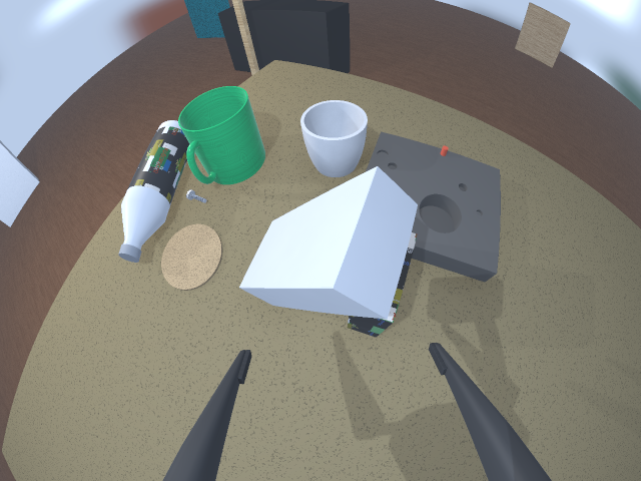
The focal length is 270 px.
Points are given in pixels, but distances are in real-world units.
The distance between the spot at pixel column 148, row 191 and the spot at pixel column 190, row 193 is 0.07 meters.
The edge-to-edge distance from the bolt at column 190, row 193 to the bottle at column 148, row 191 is 0.02 meters.
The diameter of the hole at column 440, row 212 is 0.05 meters.
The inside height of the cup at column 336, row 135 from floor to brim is 0.07 meters.
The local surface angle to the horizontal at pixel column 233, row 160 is 89°.
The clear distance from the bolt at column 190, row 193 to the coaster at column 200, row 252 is 0.03 meters.
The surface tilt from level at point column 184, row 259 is 0°.
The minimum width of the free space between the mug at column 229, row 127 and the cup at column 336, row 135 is 0.06 meters.
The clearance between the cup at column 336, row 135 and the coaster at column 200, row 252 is 0.16 meters.
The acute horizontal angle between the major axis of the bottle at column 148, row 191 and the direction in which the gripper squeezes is 87°.
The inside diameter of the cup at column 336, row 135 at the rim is 0.07 meters.
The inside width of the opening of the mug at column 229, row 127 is 0.09 meters.
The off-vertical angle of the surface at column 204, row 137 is 0°.
